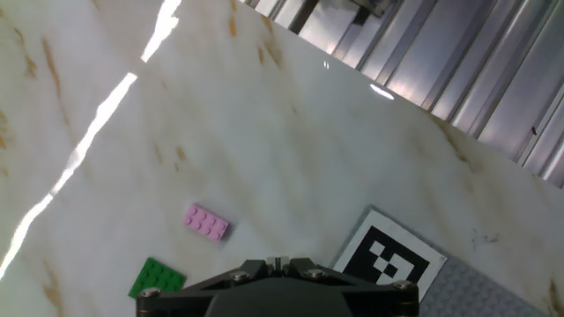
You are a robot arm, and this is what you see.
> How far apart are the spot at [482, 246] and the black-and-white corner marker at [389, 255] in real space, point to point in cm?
Around 7.0 cm.
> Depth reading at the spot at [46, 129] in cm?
Around 31.0 cm.
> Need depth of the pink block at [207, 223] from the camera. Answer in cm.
Around 29.4 cm.
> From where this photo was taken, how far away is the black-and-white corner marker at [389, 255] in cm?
Around 29.6 cm.
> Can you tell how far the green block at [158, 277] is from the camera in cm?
Around 29.9 cm.
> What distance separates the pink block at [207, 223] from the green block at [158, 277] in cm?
Around 5.6 cm.
